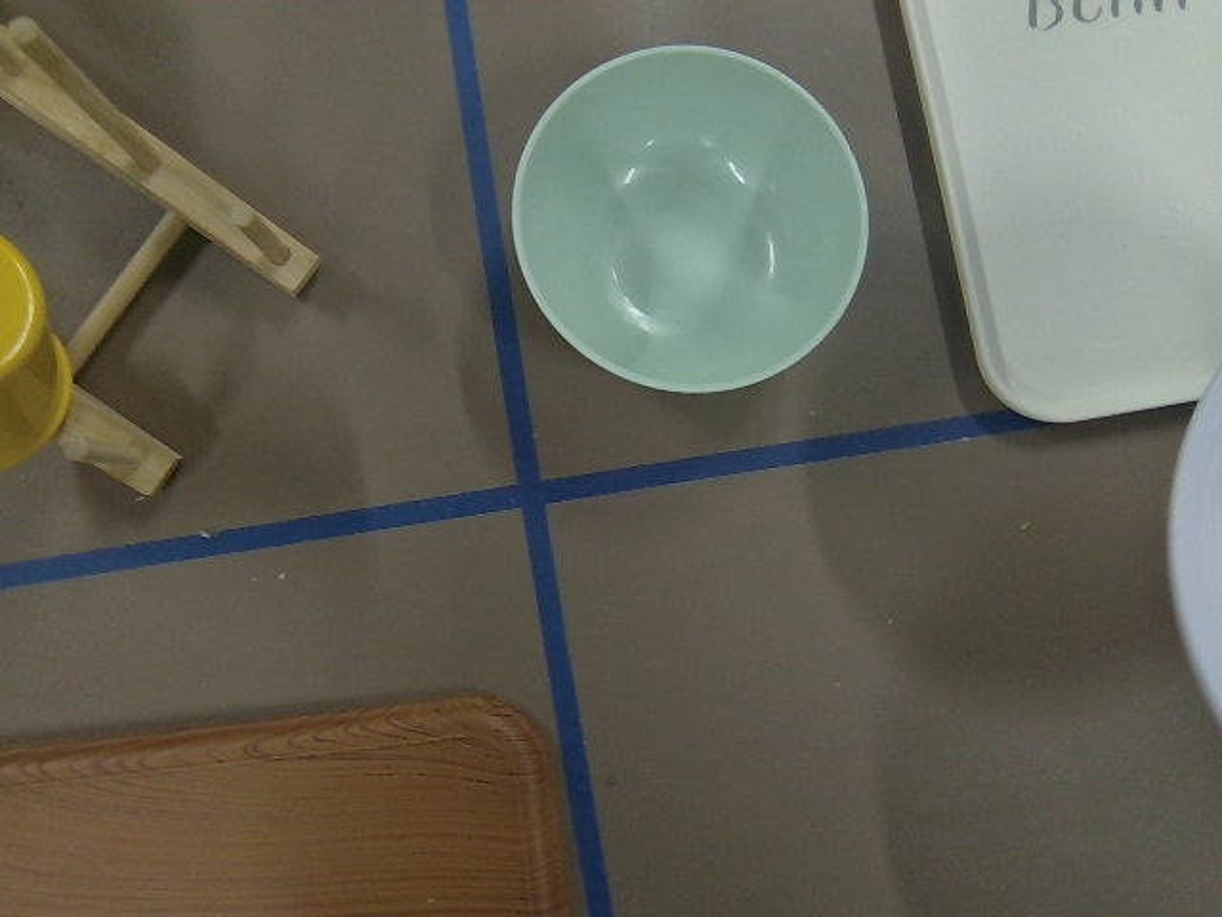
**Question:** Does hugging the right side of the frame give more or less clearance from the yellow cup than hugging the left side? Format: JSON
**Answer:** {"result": "more"}

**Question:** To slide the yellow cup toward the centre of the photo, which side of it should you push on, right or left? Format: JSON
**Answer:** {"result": "left"}

